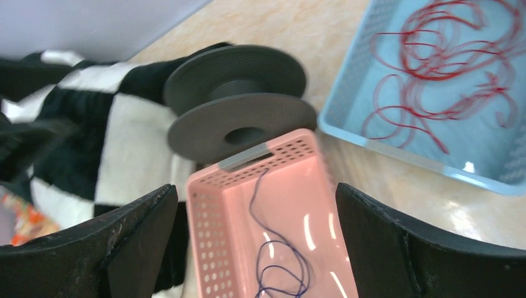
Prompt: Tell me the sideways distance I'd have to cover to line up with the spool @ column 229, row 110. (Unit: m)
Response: 0.032 to the left

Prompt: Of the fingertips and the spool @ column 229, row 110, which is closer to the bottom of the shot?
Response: the fingertips

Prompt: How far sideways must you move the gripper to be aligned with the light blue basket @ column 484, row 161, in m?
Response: 0.268 to the right

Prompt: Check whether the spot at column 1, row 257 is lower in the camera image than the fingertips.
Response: yes

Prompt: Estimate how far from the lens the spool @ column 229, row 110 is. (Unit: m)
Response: 0.287

